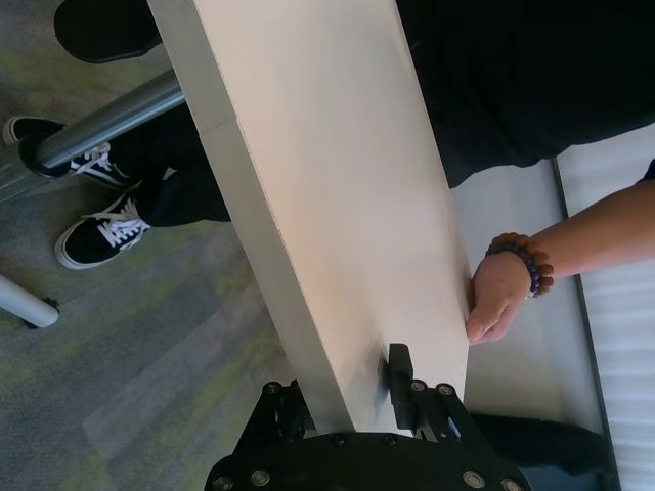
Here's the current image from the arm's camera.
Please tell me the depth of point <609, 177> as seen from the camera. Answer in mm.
I'd estimate 1161mm.
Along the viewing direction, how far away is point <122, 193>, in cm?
92.3cm, roughly.
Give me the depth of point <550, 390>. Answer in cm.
It's 147.4cm away.
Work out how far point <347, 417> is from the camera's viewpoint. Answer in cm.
Depth: 13.8cm.
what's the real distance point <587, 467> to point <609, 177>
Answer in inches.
I get 38.7in.
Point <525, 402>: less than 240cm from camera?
Yep.
